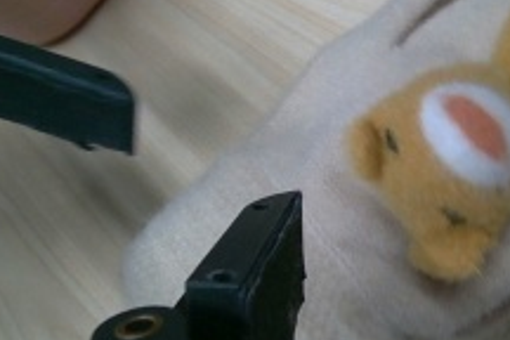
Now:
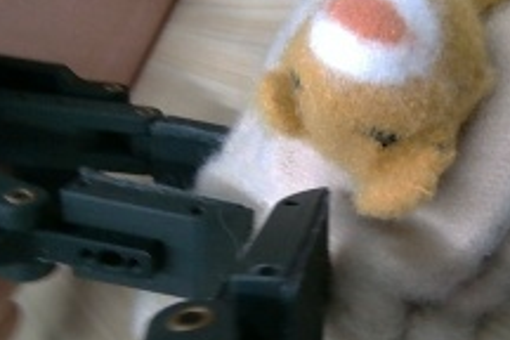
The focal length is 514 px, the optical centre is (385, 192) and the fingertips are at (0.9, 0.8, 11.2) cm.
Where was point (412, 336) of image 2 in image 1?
out of view
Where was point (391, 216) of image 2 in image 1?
[442, 279]
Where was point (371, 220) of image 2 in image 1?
[418, 273]
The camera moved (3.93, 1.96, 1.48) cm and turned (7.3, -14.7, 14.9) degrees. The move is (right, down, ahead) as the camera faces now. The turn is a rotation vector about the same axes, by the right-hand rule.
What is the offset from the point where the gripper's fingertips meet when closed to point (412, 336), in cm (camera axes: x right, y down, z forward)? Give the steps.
In image 1: out of view, so can't triangulate
Estimated depth: about 10.0 cm
Right of the camera = (x - centre x) * depth / focal length = (412 - 385) * 10.0 / 514 = 0.5 cm
Down from the camera = (y - centre y) * depth / focal length = (336 - 192) * 10.0 / 514 = 2.8 cm
Offset = (right, down, depth) - fingertips = (0.5, 2.8, 10.0) - (0.9, 0.8, 11.2) = (-0.4, 2.0, -1.2) cm
Between the fingers? maybe
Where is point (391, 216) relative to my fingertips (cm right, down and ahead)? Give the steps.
In image 1: (442, 279)
Lens distortion: small
Without the rotation = (442, 279) rotated by (-7.3, 14.7, -14.9) degrees = (618, 319)
Shift in x = 618 - 391 = 227 px
Pixels from centre = 618 - 385 = 233 px
Depth = (focal length * move right - pixels from centre * move ahead) / shift = (514 * 3.93 - 233 * 1.48) / 227 = (2020.02 - 344.84) / 227 = 1675.18 / 227 = 7.4 cm
Right of the camera = (x - centre x) * depth / focal length = (391 - 385) * 7.4 / 514 = 0.1 cm
Down from the camera = (y - centre y) * depth / focal length = (216 - 192) * 7.4 / 514 = 0.3 cm
Offset = (right, down, depth) - fingertips = (0.1, 0.3, 7.4) - (0.9, 0.8, 11.2) = (-0.8, -0.5, -3.8) cm
Between the fingers? maybe
